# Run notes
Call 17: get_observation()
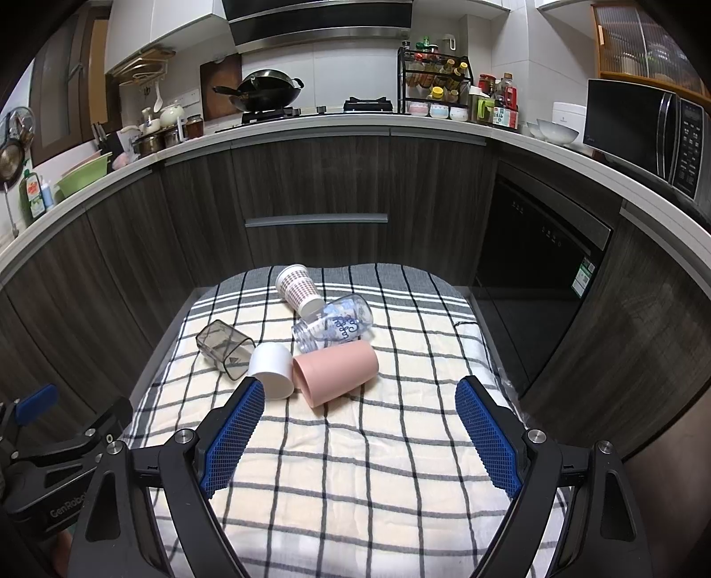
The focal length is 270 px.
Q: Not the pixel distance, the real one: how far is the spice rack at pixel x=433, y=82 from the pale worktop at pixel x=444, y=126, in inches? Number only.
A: 20.6
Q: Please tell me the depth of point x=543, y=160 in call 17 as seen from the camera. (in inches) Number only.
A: 21.4
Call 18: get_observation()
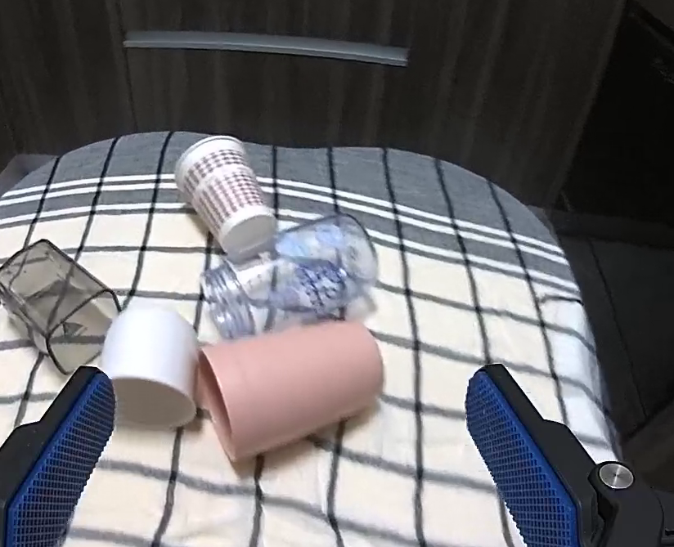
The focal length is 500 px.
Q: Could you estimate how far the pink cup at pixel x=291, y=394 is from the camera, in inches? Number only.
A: 11.4
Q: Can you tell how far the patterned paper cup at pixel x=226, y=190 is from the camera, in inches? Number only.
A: 16.3
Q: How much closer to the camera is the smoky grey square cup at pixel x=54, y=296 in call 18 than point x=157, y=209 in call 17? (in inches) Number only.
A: 22.4
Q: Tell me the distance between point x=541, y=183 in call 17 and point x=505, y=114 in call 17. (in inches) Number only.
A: 16.6
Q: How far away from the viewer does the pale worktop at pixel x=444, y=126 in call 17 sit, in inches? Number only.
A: 30.1
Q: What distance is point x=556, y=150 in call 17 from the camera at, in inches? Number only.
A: 17.7
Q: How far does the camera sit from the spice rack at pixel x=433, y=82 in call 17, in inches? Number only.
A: 38.4
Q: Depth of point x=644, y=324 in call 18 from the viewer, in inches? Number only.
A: 27.8
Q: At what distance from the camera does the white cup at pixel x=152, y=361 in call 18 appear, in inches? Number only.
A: 11.3
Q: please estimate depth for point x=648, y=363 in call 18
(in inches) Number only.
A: 26.7
